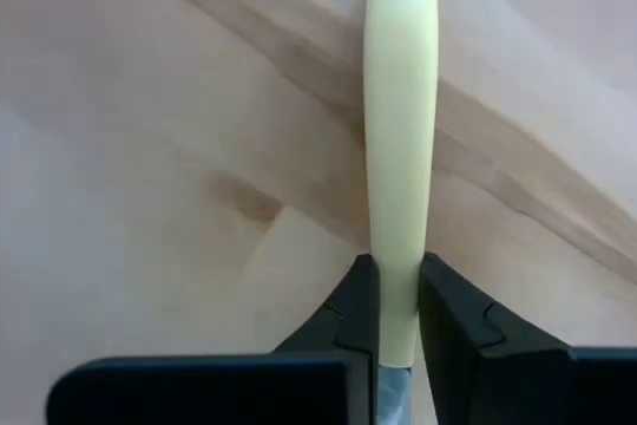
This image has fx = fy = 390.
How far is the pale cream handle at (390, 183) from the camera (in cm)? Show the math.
True span ≈ 1.6 cm
Edge pixels: (368, 183), (429, 183)
Span in the image = 429 − 368 = 61 px
Distance = focal length × true span / span in the image = 390 × 1.6 / 61 = 10.2 cm
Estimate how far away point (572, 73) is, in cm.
12.6
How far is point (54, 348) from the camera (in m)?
0.107
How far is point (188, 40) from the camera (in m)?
0.107
